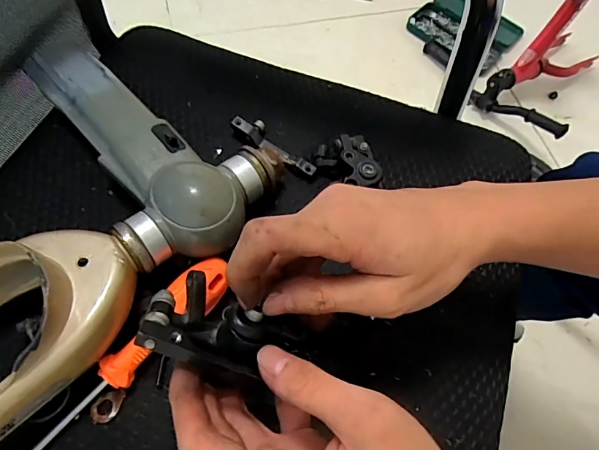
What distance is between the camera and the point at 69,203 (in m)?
0.338

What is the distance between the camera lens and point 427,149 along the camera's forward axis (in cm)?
36.9

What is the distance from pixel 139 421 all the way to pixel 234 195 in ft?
0.533

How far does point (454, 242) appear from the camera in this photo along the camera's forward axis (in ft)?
0.669

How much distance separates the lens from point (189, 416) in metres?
0.178

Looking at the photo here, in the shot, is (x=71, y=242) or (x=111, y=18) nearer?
(x=71, y=242)

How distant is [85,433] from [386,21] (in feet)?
3.752

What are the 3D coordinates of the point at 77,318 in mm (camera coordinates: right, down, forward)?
(-132, 55, 244)

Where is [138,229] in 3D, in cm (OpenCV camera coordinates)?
(-10.9, 0.3, 27.7)

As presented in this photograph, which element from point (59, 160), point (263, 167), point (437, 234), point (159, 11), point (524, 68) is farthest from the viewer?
point (159, 11)

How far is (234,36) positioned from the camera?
1012 mm

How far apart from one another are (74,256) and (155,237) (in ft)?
0.164

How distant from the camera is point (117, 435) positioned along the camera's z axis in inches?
10.29

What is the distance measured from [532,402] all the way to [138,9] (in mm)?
1246

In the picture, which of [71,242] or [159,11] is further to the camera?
[159,11]

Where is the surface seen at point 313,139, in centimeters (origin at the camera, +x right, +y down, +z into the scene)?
(1.2, -7.8, 37.1)

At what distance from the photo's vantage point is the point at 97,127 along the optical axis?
33.3 centimetres

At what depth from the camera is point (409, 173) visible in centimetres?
35.6

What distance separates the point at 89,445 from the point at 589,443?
84.4 cm

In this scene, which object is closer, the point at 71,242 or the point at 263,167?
the point at 71,242

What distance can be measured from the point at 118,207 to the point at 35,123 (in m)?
0.121

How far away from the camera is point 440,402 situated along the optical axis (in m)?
0.280

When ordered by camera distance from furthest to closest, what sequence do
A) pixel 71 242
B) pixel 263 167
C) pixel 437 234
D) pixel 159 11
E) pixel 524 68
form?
pixel 159 11, pixel 524 68, pixel 263 167, pixel 71 242, pixel 437 234
